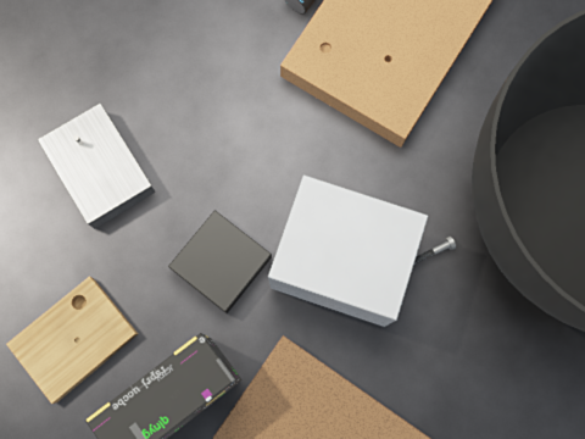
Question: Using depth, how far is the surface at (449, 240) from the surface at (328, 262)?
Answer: 12.8 cm.

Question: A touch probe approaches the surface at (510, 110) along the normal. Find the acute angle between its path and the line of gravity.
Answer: 69°.

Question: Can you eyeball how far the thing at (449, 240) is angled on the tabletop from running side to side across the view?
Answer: 26°.

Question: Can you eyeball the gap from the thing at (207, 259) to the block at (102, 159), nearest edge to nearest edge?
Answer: 5.6 cm.

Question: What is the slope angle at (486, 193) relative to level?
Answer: 89°.

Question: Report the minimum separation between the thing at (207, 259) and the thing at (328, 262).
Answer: 0.7 cm.

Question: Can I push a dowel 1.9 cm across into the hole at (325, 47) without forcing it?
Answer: No.

